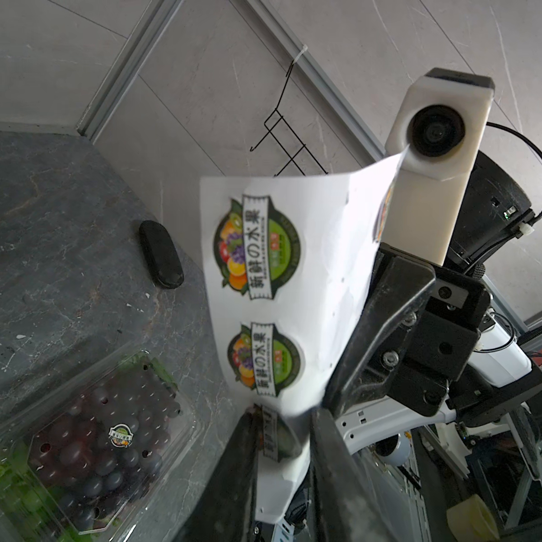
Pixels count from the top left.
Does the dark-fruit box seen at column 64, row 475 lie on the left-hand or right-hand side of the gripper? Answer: left
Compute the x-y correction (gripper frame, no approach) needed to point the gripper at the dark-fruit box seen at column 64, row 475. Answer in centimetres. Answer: left by 21.0 and down by 21.4
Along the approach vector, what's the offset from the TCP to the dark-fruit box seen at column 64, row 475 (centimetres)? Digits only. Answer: 10.8
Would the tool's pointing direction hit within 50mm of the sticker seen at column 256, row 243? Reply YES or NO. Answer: NO.
